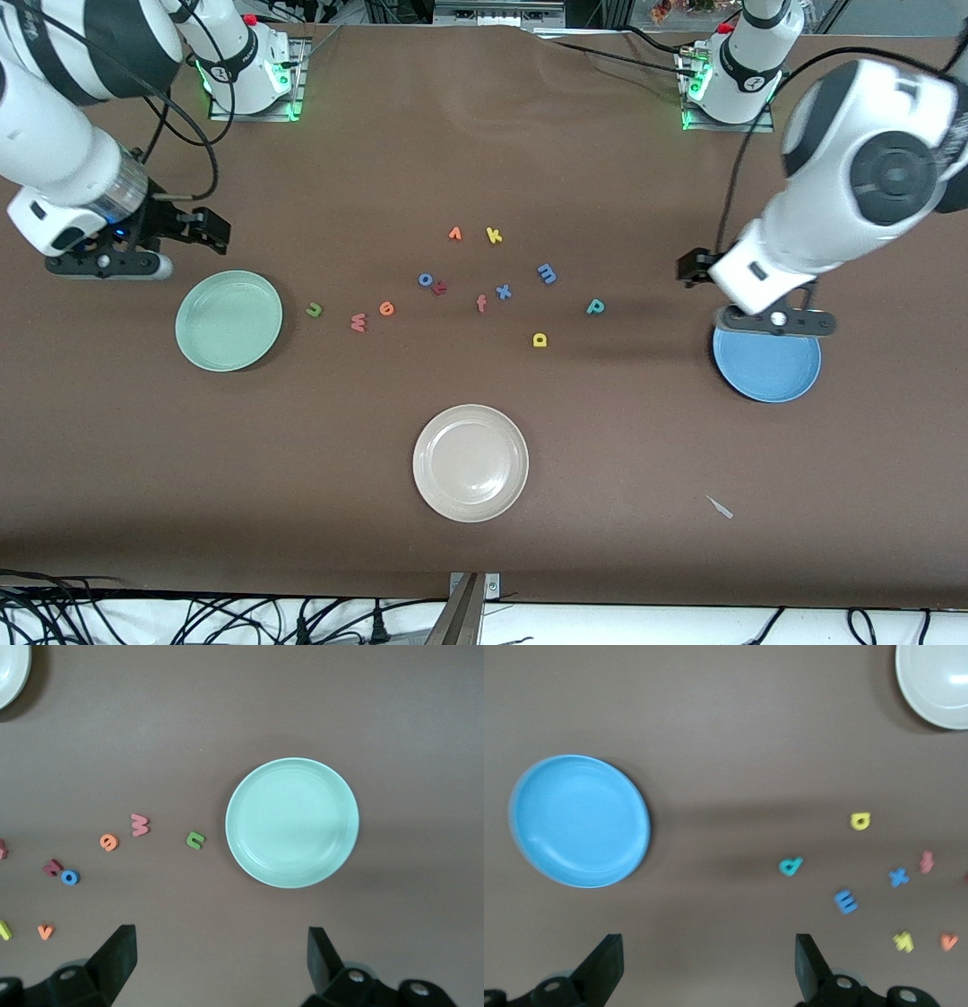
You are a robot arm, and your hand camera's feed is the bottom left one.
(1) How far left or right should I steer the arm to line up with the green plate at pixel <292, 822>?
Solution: 0.09 metres to the right
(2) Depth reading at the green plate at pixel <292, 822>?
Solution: 0.46 metres
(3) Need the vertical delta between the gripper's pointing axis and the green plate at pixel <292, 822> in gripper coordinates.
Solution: 0.03 metres up
